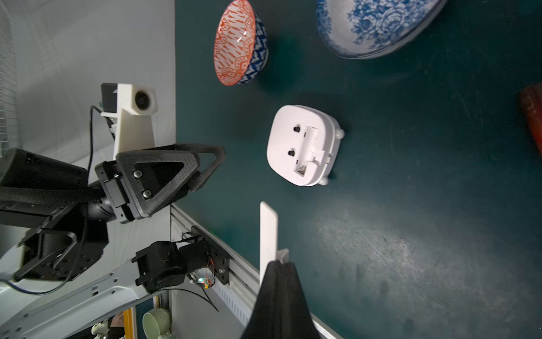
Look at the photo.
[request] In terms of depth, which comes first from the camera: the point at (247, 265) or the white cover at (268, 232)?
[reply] the white cover at (268, 232)
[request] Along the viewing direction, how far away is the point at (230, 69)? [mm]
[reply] ~320 mm
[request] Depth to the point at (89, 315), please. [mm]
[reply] ~331 mm
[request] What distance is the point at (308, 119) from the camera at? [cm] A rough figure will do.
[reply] ~23 cm
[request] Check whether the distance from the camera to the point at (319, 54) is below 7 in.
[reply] no
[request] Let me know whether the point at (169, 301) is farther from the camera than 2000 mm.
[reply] no
